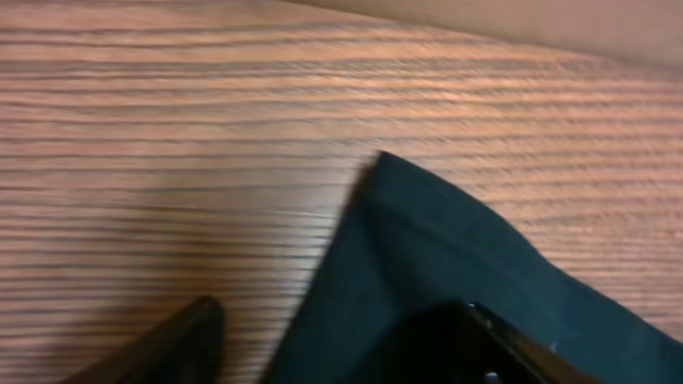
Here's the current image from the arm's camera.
What is the forward (approach-axis) distance from the jaw tips to the fabric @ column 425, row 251?
~2.9 centimetres
in gripper frame, up/down to the fabric?
up by 0.1 centimetres
How much do the fingers need to go left or right to get in line with the fabric?
right by 2.9 centimetres
